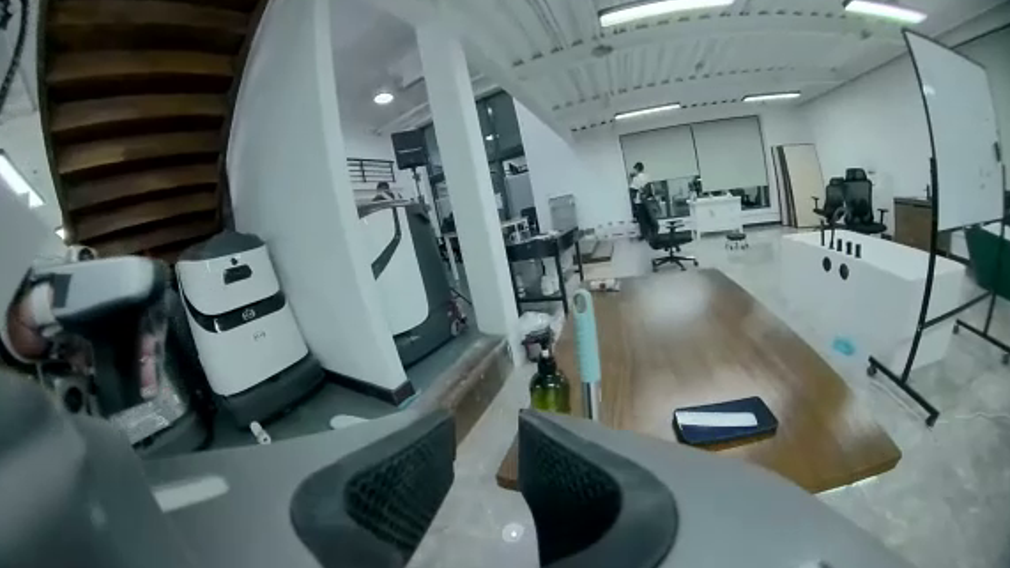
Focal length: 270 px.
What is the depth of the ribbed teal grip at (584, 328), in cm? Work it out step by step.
Actual span ≈ 9.7 cm
Opposite edges: (579, 289), (591, 380)
Span in pixels = √((591 − 579)² + (380 − 289)²) = 92 px
Depth = focal length × actual span ÷ span in pixels = 270 × 9.7 ÷ 92 = 28.5 cm
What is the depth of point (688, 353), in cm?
49.2
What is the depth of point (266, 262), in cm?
131.0
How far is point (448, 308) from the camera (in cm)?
190.5
